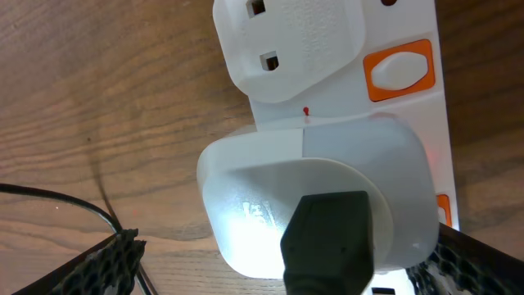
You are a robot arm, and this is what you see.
Looking at the image, is the black plug situated on the gripper's left or right? Tell me briefly. Answer: My answer: right.
If I'm looking through this camera, how far away is the black plug? Tell me briefly. Answer: Close to 4.8 centimetres.
Relative to the claw's center line in the wrist camera, how far up or down is the black plug? Tell me briefly. Answer: You need 3.6 centimetres up.
